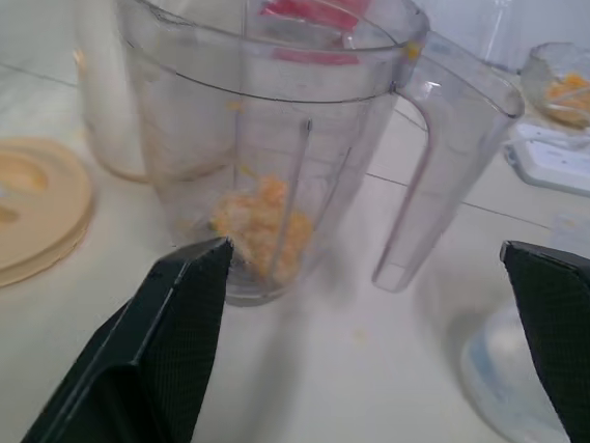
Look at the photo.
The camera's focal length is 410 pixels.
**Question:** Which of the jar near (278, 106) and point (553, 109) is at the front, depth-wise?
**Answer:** The jar near (278, 106).

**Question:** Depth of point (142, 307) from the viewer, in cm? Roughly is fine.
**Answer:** 6 cm.

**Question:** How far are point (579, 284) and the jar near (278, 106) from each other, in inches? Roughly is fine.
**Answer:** 4 in.

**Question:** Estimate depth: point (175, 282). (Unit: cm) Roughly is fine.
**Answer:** 7 cm.

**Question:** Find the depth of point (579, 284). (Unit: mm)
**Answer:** 70 mm.

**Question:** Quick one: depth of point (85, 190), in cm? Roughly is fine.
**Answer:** 29 cm.

